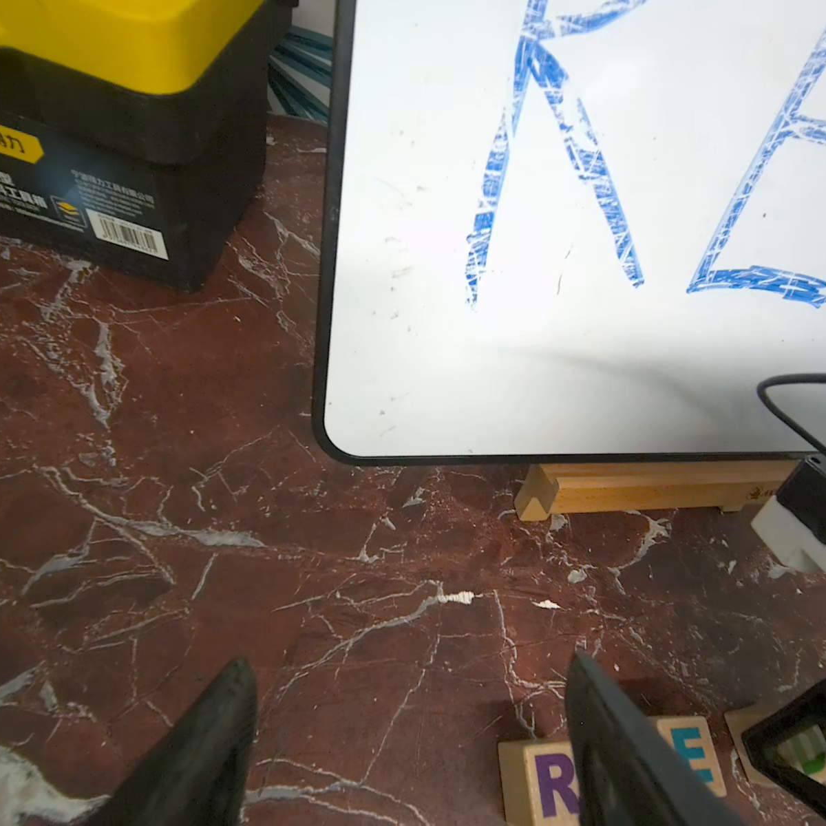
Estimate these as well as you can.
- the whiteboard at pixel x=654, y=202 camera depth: 18.4 cm.
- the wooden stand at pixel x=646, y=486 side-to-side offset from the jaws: 12.5 cm to the right.
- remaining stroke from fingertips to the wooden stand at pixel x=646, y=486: 13.9 cm.
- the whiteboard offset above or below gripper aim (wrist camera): 7.4 cm up.
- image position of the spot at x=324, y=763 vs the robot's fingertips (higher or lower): Lower.
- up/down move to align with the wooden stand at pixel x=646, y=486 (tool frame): 5.6 cm down.
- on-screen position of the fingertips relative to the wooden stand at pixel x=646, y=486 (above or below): Below.
